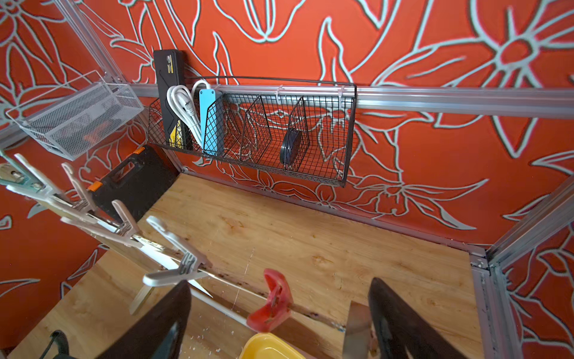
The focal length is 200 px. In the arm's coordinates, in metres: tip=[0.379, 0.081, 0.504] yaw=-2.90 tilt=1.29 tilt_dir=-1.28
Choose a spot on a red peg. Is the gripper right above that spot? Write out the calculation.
Red peg: pixel (273, 303)
Going straight down, the gripper lands at: (292, 315)
Error right in the picture ~ -0.011 m
Error up in the picture ~ 0.005 m
Picture right, in the arm's axes = (cos(yaw), sin(yaw)) = (cos(-2.90), sin(-2.90)) = (-0.971, -0.239)
Picture up, in the arm's axes = (-sin(yaw), cos(yaw)) = (0.239, -0.971)
Move = error right * picture right + error up * picture up = -0.011 * (-0.971, -0.239) + 0.005 * (0.239, -0.971) = (0.012, -0.002) m
New position = tip + move = (0.379, 0.081) + (0.012, -0.002) = (0.391, 0.079) m
Distance to move = sqrt(0.012**2 + (-0.002)**2) = 0.012 m
Lined up (within 0.02 m)? 0.012 < 0.02, so yes
